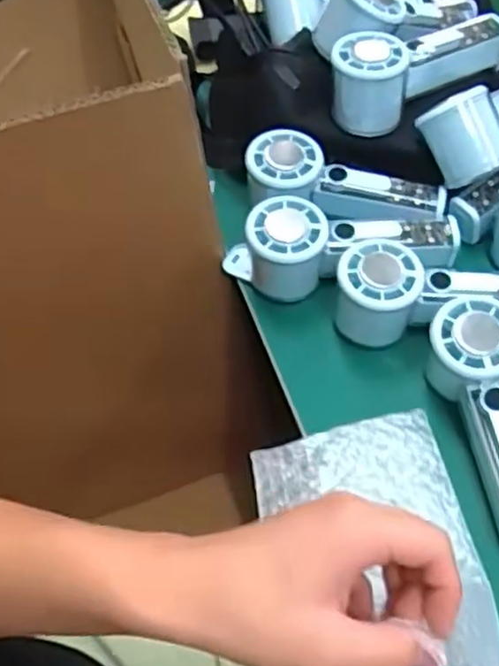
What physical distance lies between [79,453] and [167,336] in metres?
0.127

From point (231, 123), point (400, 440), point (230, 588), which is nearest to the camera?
point (230, 588)

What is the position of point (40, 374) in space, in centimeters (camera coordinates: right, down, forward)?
(-16.6, 3.2, 58.5)

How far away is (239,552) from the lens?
31.2 centimetres

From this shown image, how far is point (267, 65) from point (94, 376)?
0.949ft

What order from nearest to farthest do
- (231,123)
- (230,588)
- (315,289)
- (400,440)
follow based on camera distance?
(230,588), (400,440), (315,289), (231,123)

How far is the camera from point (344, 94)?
1.706 ft

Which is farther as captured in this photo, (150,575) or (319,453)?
(319,453)

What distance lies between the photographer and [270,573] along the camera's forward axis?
300 millimetres

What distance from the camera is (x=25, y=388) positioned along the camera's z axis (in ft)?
1.930

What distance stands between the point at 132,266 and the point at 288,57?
207 mm

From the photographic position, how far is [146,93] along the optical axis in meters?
0.406

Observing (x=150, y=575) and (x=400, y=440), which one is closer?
(x=150, y=575)

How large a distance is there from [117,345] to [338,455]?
0.225 m

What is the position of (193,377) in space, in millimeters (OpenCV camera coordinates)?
(-46, 37, 606)

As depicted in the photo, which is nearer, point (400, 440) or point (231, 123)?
point (400, 440)

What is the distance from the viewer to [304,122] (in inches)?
21.25

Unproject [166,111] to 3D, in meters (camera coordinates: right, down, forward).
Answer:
(-0.049, -0.133, 0.424)

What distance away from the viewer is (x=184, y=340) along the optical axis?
1.936 feet

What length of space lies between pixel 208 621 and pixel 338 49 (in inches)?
15.60

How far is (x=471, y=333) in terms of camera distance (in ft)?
1.399

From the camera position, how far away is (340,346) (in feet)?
1.670

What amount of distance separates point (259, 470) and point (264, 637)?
17.1 cm
